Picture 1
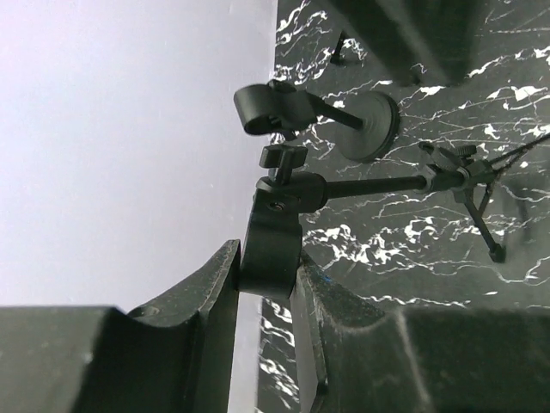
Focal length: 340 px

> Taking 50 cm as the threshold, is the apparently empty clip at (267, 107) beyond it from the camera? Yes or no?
No.
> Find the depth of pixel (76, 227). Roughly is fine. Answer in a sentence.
That's 50 cm.
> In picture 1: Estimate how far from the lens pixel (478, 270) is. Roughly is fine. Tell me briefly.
Close to 38 cm.
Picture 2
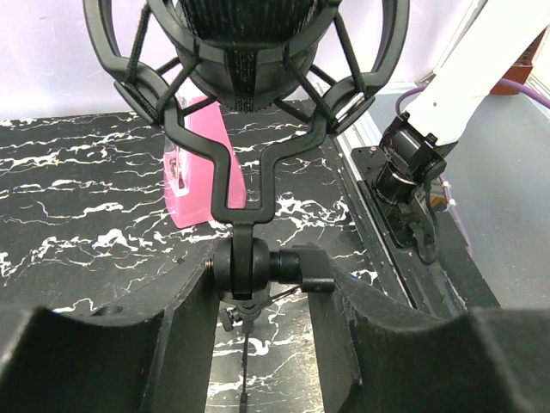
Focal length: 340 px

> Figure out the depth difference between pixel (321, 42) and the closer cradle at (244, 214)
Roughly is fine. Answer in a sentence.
It's 51 cm farther away.
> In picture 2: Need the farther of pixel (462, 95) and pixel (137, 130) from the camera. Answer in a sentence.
That's pixel (137, 130).
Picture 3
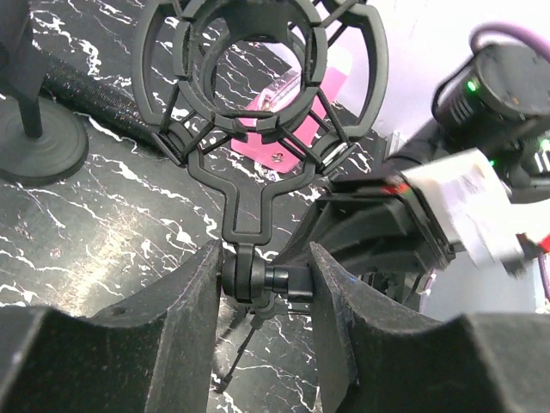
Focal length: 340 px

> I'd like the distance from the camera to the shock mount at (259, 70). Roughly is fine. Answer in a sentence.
Its depth is about 62 cm.
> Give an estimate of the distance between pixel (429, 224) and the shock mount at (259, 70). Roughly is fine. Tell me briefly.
49 cm or so.
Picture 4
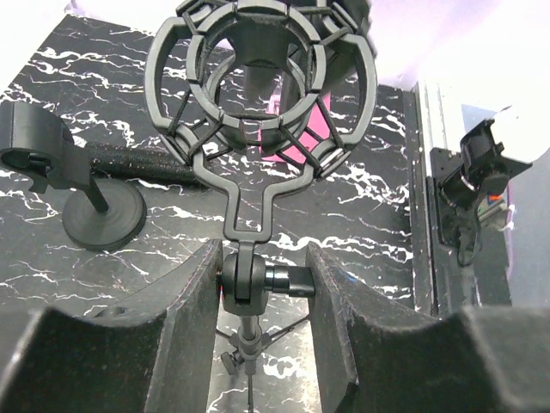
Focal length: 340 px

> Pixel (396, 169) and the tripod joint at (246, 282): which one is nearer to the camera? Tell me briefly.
Looks like the tripod joint at (246, 282).
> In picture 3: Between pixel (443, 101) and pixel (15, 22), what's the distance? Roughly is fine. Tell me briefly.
Straight line: 29 cm.
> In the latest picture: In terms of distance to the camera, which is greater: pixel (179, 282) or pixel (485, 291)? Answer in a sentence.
The more distant is pixel (485, 291).
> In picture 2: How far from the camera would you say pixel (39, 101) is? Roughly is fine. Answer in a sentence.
I'd say 57 cm.
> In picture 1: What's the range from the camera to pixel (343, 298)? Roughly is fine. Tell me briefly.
Roughly 8 cm from the viewpoint.
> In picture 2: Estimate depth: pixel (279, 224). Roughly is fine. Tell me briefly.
Roughly 50 cm from the viewpoint.
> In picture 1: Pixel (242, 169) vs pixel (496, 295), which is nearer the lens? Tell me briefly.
pixel (496, 295)
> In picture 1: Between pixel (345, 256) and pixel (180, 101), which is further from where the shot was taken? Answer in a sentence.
Pixel (180, 101) is the farther one.
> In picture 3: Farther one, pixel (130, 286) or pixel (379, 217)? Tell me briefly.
Looks like pixel (130, 286).
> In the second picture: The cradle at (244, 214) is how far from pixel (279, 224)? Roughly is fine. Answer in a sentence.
My estimate is 38 cm.
